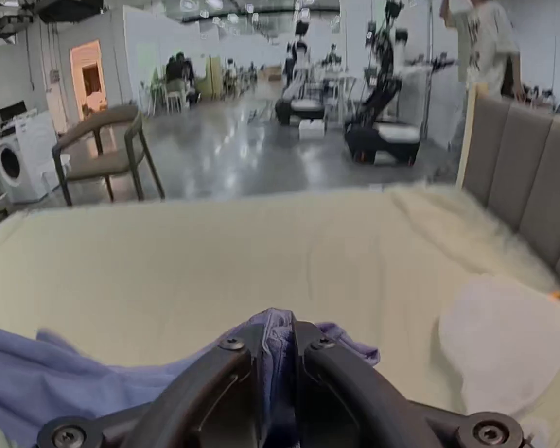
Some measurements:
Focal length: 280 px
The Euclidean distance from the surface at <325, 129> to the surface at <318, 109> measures 0.52 m.
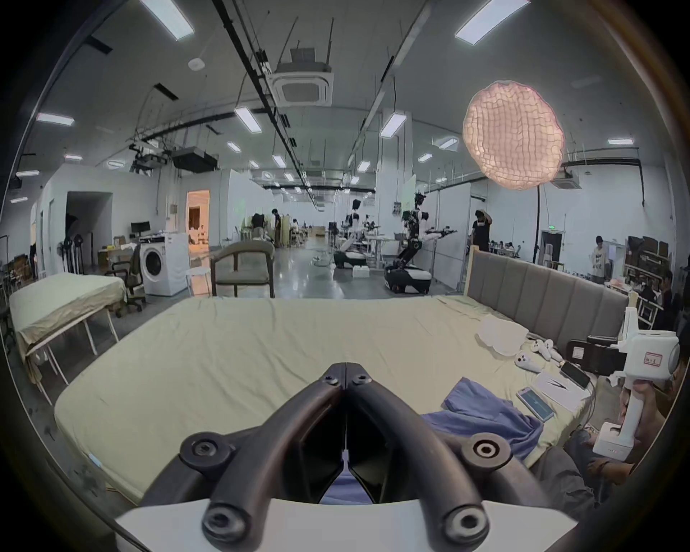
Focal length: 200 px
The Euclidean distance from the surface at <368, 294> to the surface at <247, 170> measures 7.34 m.
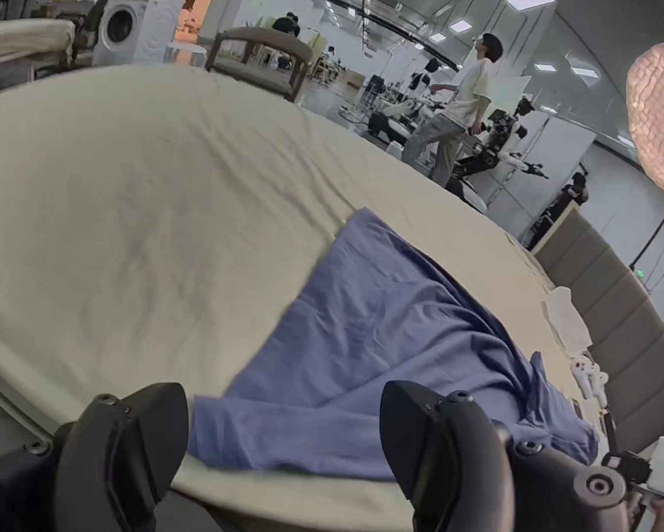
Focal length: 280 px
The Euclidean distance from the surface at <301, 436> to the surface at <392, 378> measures 0.12 m.
